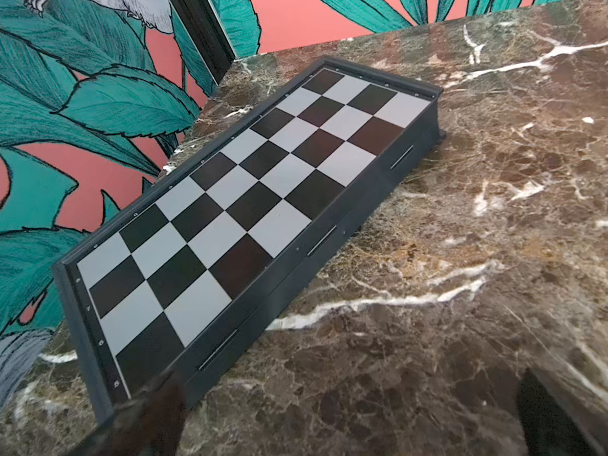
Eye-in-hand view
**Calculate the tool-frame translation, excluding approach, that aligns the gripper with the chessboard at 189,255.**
It's 0.093 metres to the left and 0.033 metres down in the gripper's frame.

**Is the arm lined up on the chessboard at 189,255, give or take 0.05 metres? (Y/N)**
N

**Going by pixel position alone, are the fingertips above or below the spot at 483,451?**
The fingertips appear above the spot at 483,451 in the camera image.

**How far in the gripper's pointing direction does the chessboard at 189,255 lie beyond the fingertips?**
Looks like 0.101 metres.

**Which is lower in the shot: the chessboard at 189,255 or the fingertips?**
The fingertips are lower in the shot.

